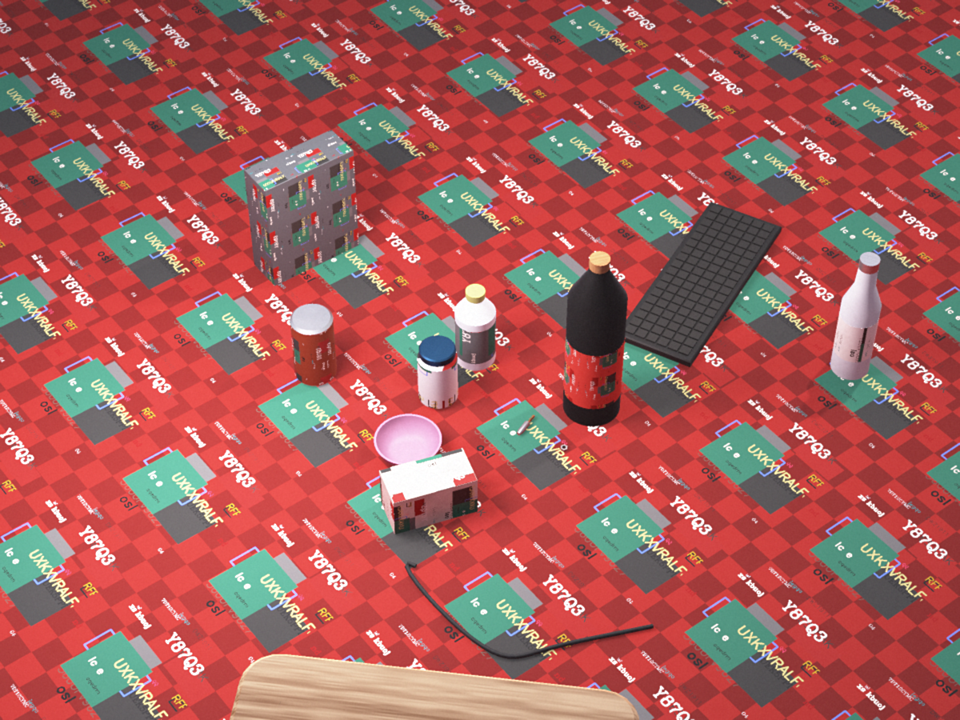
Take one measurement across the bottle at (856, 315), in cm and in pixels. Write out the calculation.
Actual size ≈ 6.0 cm
Opposite edges: (839, 312), (878, 319)
Apparent size = √((878 − 839)² + (319 − 312)²) = 40 px
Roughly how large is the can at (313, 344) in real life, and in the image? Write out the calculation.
Actual size ≈ 13.1 cm
Opposite edges: (310, 304), (316, 385)
Apparent size = √((316 − 310)² + (385 − 304)²) = 81 px
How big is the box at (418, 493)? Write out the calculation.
Actual size ≈ 14.3 cm
Opposite edges: (381, 503), (476, 478)
Apparent size = √((476 − 381)² + (503 − 478)²) = 98 px
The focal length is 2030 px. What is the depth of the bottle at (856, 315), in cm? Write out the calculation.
Depth = focal length × actual size / apparent size = 2030 × 6.0 / 40 = 304.5 cm
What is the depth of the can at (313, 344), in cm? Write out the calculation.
Depth = focal length × actual size / apparent size = 2030 × 13.1 / 81 = 328.3 cm
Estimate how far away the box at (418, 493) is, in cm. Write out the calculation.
Depth = focal length × actual size / apparent size = 2030 × 14.3 / 98 = 296.2 cm
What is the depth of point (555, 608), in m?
2.862
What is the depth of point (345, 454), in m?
3.059
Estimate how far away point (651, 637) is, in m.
2.828
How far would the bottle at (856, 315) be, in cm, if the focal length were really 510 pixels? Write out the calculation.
Depth = focal length × actual size / apparent size = 510 × 6.0 / 40 = 76.5 cm
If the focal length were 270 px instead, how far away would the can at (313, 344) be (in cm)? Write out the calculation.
Depth = focal length × actual size / apparent size = 270 × 13.1 / 81 = 43.7 cm
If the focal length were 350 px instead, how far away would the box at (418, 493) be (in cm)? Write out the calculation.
Depth = focal length × actual size / apparent size = 350 × 14.3 / 98 = 51.1 cm
